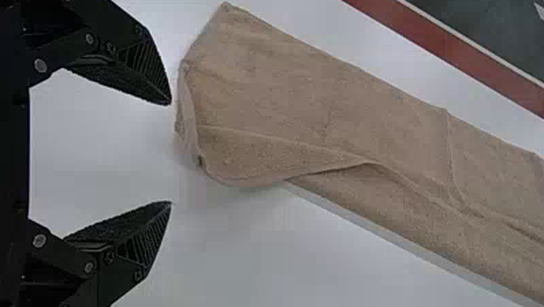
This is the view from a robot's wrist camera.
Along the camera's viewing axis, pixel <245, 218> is 28.5 centimetres out.
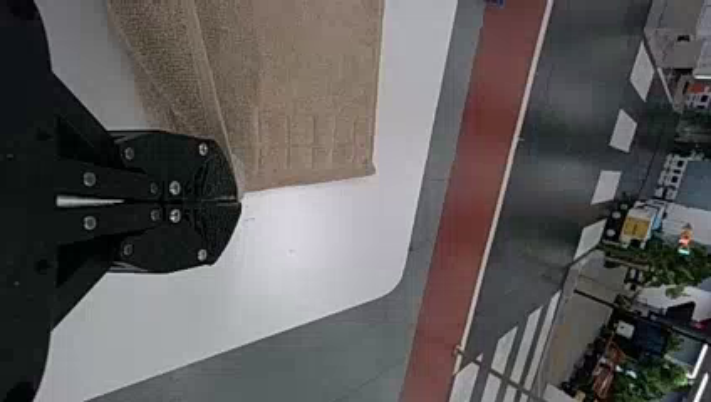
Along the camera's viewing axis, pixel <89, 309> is 26.2 centimetres out.
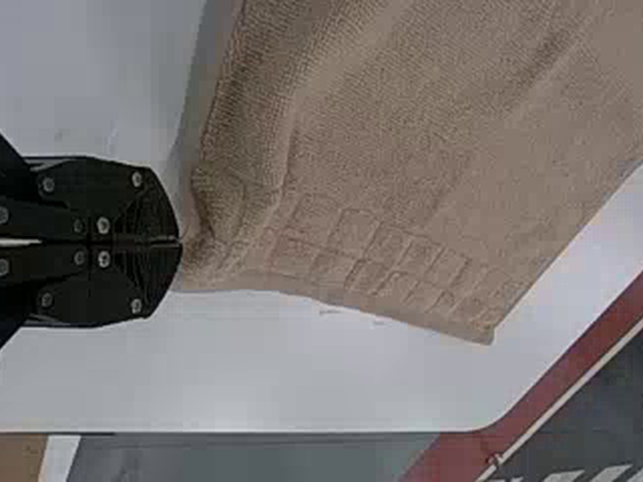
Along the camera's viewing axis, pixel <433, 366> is 40.5 centimetres out.
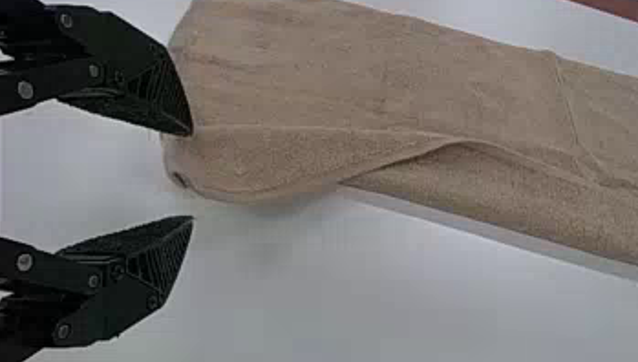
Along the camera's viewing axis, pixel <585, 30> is 51.0 centimetres out.
